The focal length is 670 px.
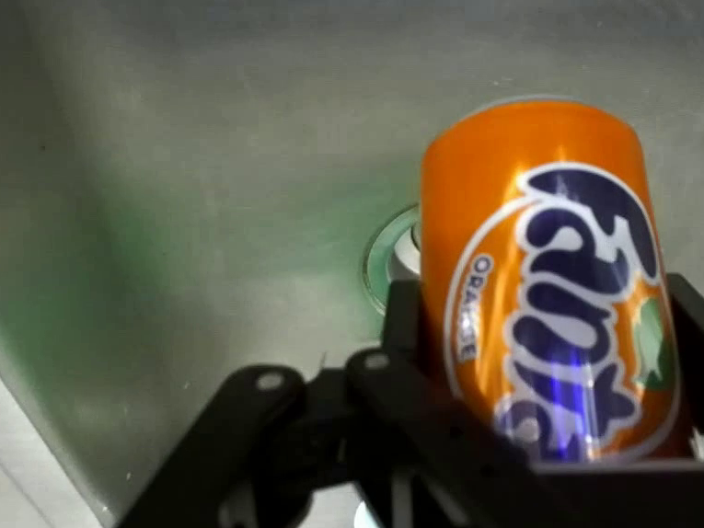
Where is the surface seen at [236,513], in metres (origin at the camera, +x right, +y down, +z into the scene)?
(-0.016, 0.035, 0.098)

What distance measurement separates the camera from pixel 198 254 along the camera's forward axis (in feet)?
1.19

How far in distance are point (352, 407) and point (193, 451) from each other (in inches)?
1.13

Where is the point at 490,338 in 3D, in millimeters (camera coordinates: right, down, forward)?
(27, 15, 130)

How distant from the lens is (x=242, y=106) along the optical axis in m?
0.30

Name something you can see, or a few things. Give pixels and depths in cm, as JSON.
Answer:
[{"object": "small orange can", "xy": [535, 222], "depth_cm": 13.3}]

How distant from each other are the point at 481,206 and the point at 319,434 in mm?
57

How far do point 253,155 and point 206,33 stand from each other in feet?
0.21

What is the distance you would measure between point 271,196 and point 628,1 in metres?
0.19

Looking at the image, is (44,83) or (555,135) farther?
(44,83)

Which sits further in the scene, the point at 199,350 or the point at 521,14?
the point at 199,350

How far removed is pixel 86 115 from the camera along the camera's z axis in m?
0.28

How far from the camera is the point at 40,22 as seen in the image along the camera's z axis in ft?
0.80

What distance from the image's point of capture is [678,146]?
1.051 ft

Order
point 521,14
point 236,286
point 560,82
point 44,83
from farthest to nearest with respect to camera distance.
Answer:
point 236,286 > point 560,82 > point 521,14 > point 44,83

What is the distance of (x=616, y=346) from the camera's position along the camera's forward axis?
0.12 meters

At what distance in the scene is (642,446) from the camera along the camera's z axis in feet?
0.39

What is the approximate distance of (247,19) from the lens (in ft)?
0.90
